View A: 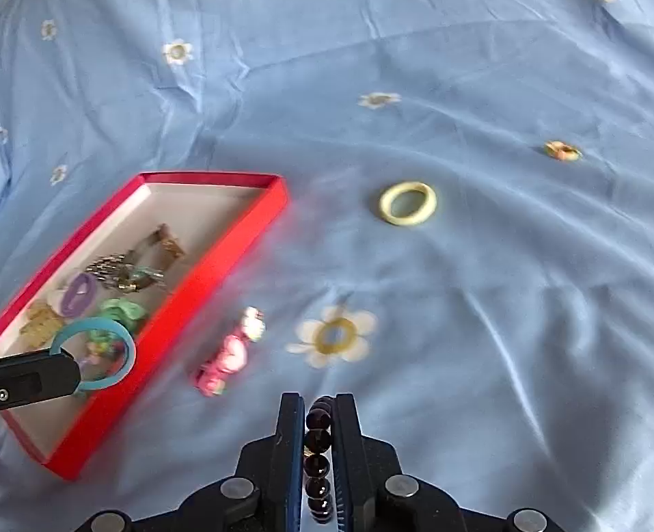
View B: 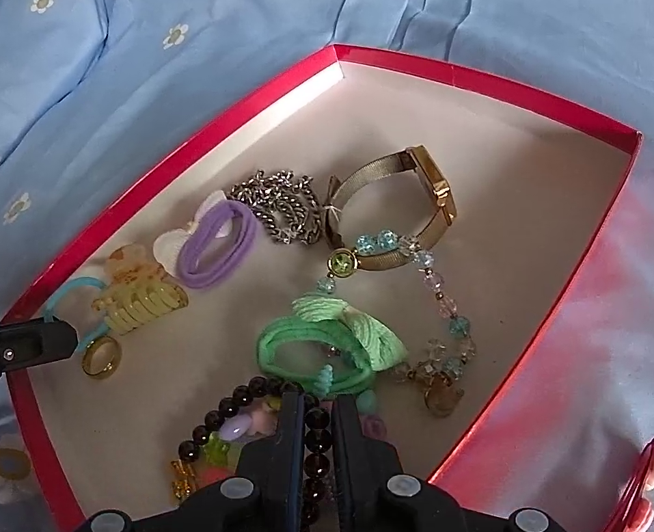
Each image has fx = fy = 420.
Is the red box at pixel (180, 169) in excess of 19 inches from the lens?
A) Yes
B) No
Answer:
B
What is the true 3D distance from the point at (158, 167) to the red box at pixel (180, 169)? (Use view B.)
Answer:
0.6 inches.
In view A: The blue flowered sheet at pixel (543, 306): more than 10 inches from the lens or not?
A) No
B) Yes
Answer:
A
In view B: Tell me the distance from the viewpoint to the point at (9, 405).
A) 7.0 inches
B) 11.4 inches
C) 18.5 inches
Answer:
A
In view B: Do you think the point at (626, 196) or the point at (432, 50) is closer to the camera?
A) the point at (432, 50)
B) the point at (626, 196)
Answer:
B
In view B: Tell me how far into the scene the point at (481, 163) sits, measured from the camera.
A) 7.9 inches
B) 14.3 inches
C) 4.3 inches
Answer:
A
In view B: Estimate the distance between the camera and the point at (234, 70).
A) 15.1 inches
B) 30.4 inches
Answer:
A
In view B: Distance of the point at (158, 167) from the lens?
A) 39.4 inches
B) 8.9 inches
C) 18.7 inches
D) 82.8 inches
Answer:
B
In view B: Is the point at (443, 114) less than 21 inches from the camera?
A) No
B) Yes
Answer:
B
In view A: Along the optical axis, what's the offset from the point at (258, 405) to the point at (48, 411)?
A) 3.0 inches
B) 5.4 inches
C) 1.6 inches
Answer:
C
